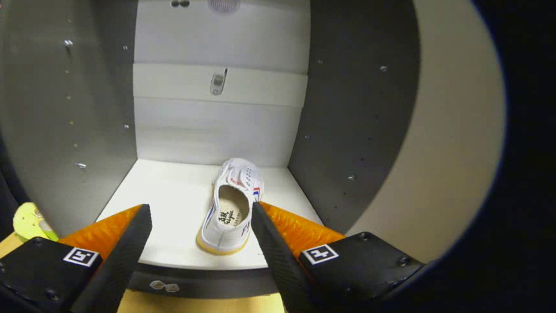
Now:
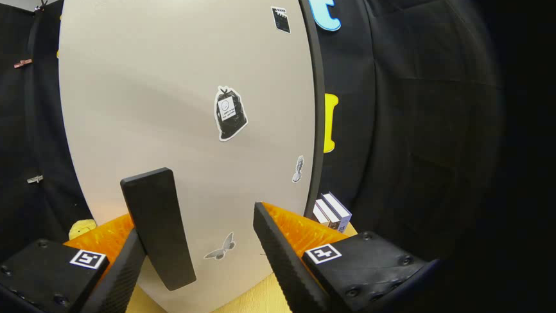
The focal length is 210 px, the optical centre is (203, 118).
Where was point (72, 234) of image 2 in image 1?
[14, 221]
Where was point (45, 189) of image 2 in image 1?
out of view
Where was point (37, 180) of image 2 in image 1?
out of view
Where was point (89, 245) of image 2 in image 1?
on the gripper
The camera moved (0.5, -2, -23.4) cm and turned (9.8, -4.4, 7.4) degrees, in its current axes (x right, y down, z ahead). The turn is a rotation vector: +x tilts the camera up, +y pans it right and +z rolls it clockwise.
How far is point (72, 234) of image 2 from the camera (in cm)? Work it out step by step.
Same point in image 1: (14, 221)
Lens distortion: too large to triangulate
Depth by eye: about 52.8 cm
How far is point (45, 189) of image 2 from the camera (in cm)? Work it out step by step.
Same point in image 1: out of view, so can't triangulate
Depth by eye: about 80.0 cm
